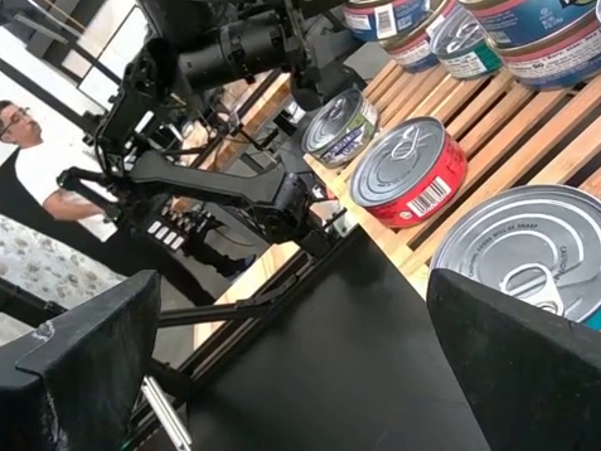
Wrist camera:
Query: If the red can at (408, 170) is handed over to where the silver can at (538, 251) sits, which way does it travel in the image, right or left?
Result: Right
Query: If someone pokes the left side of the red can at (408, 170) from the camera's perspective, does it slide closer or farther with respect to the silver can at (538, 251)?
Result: Closer
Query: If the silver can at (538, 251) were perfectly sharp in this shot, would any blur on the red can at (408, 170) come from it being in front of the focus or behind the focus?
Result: Behind the focus
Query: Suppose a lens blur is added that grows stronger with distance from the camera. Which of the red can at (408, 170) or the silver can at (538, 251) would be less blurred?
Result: The silver can
